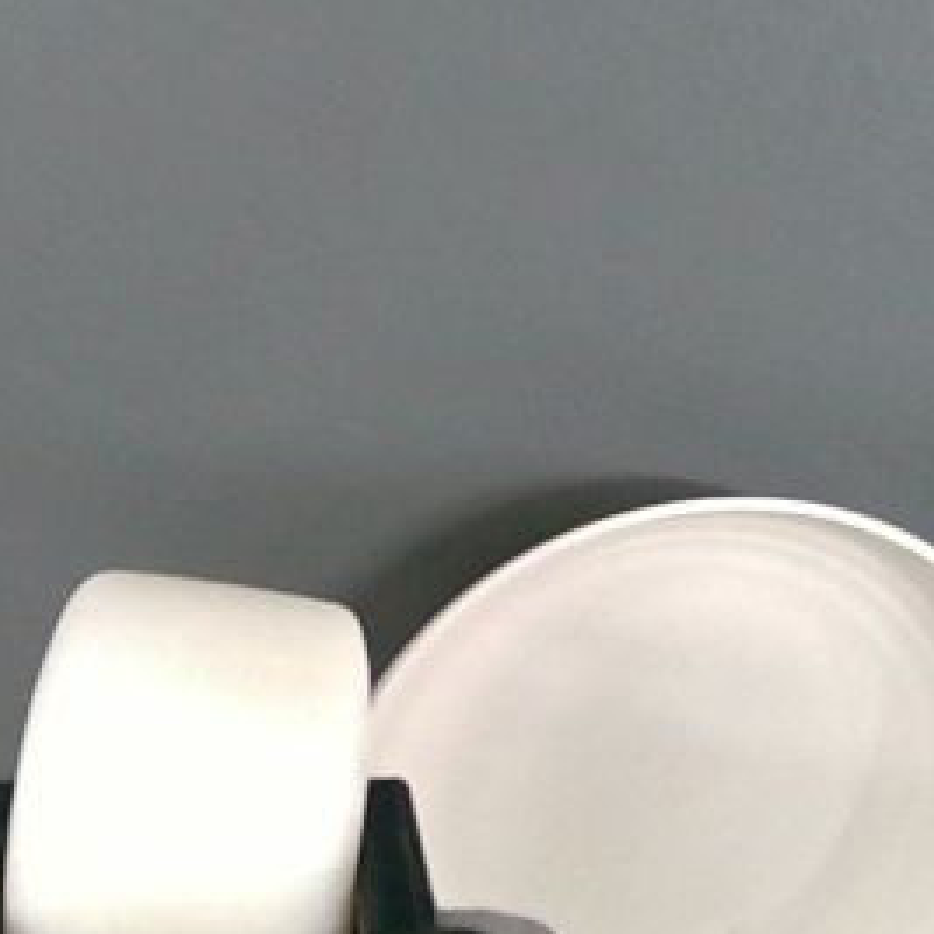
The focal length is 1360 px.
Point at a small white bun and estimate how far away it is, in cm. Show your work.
Position in the image: (187, 855)
Endpoints: (3, 844), (355, 881)
Size in pixels = √((355 − 3)² + (881 − 844)²) = 354 px
True size ≈ 3.6 cm
Distance = focal length × true size / size in pixels = 1360 × 3.6 / 354 = 13.8 cm
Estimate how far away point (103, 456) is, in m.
0.352
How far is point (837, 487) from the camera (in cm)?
36.5
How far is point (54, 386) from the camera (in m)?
0.346
